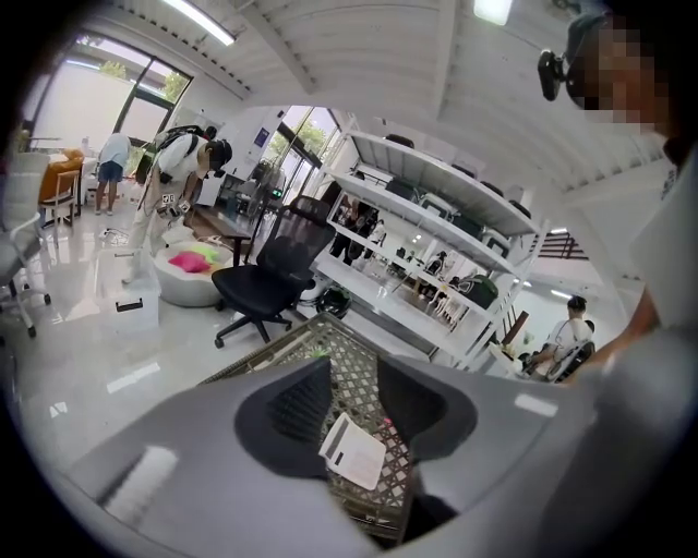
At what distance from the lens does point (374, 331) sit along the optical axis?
178.7cm

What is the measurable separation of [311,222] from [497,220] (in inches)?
68.16

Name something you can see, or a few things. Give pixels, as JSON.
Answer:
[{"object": "calculator", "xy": [354, 449]}]

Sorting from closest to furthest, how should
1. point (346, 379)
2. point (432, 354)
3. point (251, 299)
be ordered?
1. point (346, 379)
2. point (251, 299)
3. point (432, 354)

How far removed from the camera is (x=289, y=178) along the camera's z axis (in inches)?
195.35

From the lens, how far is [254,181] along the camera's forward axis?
2.451 metres

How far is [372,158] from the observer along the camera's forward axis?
60.69 inches

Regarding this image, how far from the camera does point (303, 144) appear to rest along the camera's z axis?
4489 millimetres

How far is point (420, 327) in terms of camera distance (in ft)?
4.307

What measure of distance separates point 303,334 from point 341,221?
2.379 metres

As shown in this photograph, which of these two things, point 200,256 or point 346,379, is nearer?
point 346,379

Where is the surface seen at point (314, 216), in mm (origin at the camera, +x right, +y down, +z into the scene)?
(-284, -475, 1220)

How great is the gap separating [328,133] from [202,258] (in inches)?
269.32

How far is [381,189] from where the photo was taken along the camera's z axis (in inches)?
46.71

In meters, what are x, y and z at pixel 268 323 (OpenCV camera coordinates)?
(-0.752, 0.425, 1.377)

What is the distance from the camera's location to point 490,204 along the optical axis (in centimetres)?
106.7

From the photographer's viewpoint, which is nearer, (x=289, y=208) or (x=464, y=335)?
(x=289, y=208)

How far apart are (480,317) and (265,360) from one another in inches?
77.18
